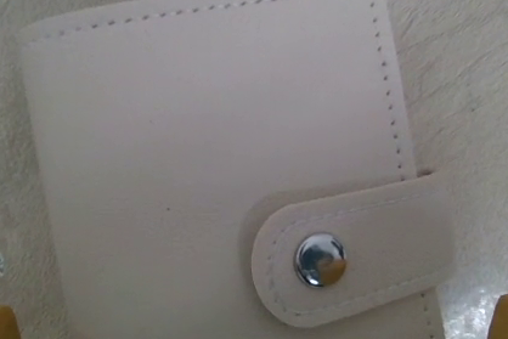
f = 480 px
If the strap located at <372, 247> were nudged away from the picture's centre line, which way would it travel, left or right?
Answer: Right.
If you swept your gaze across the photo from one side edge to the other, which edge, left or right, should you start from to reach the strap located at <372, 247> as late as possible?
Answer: Left.
